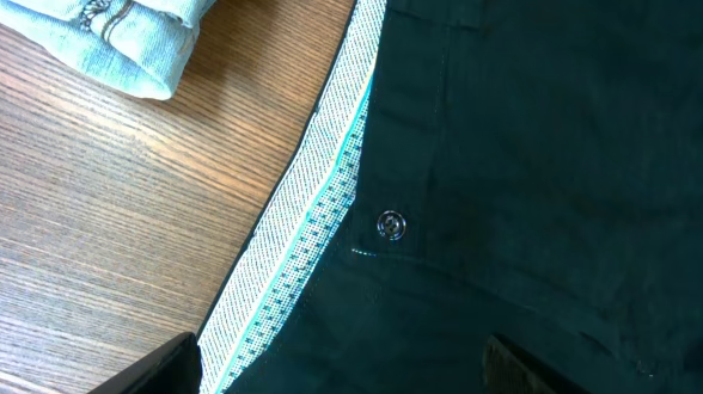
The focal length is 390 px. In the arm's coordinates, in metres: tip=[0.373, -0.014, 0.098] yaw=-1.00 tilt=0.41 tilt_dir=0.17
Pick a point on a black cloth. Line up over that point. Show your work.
Black cloth: pixel (544, 160)
Going straight down, the gripper lands at: (308, 268)
Error right in the picture ~ 0.133 m
Error up in the picture ~ 0.057 m
Picture right, in the arm's axes = (cos(yaw), sin(yaw)) = (cos(-1.00), sin(-1.00)) = (0.540, -0.841)
Picture up, in the arm's axes = (-sin(yaw), cos(yaw)) = (0.841, 0.540)
Move = error right * picture right + error up * picture up = 0.133 * (0.540, -0.841) + 0.057 * (0.841, 0.540) = (0.120, -0.081) m
Target = tip + move = (0.373, -0.014) + (0.120, -0.081) = (0.493, -0.095) m
Distance to move = sqrt(0.120**2 + (-0.081)**2) = 0.145 m
Already lined up (within 0.02 m)? 0.145 >= 0.02, so no
